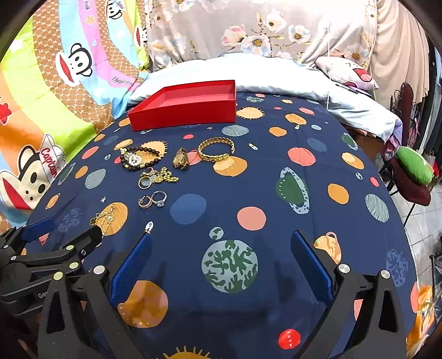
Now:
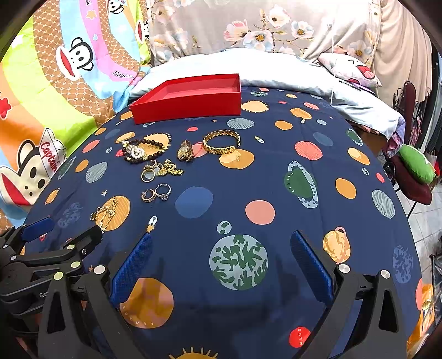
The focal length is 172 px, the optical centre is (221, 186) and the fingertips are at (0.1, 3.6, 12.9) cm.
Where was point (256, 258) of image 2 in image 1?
[246, 263]
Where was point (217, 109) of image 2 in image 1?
[213, 116]
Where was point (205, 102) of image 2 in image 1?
[201, 109]
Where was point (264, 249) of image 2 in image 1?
[254, 254]
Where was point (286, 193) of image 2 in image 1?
[277, 199]
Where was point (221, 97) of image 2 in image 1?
[216, 104]
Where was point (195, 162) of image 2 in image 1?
[190, 170]
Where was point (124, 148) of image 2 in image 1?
[122, 155]
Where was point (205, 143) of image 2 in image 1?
[200, 151]
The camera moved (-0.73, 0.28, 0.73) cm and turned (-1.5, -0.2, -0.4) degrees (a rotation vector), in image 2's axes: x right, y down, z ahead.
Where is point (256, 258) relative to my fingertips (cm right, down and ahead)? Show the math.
Same point in image 1: (246, 263)
Lens distortion: small
With the camera's turn undone = (246, 263) rotated by (1.5, 0.2, 0.4) degrees = (246, 258)
Shift in x = 246 − 256 = -10 px
Pixels from centre = 246 − 221 = 25 px
Depth = (focal length × move right − pixels from centre × move ahead) / shift = (172 × (-0.73) − 25 × 0.73) / (-10) = (-125.56 − 18.25) / (-10) = -143.81 / (-10) = 14.4 cm
Right of the camera ≈ 3.1 cm
Down from the camera ≈ 6.6 cm
Offset = (right, down, depth) − fingertips = (3.1, 6.6, 14.4) − (0.1, 3.6, 12.9) = (3.0, 3.0, 1.5) cm
Would closing now pinch that exact spot? no
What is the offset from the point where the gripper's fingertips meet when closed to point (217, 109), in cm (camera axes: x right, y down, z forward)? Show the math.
Same point in image 1: (213, 116)
Lens distortion: small
With the camera's turn undone = (213, 116) rotated by (1.5, 0.2, 0.4) degrees = (214, 111)
Shift in x = 214 − 217 = -3 px, too small to triangulate
Estimated depth ≈ 31.3 cm
Right of the camera ≈ -0.9 cm
Down from the camera ≈ -15.1 cm
Offset = (right, down, depth) − fingertips = (-0.9, -15.1, 31.3) − (0.1, 3.6, 12.9) = (-1.0, -18.7, 18.4) cm
Would closing now pinch that exact spot? no
